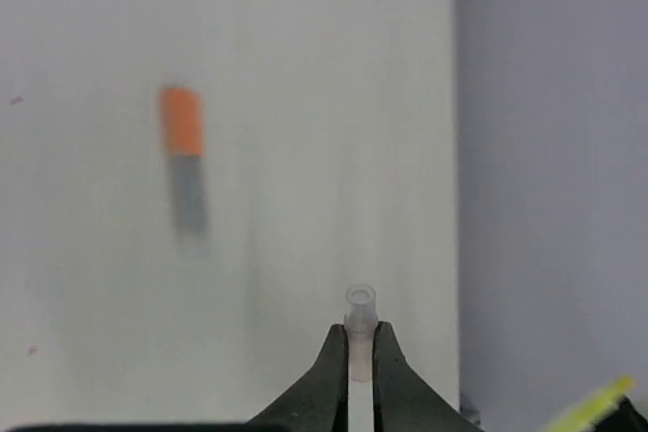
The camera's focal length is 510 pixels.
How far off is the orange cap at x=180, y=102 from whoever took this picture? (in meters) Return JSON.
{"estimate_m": 0.363}
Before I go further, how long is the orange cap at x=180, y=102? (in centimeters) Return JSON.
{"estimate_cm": 4.8}
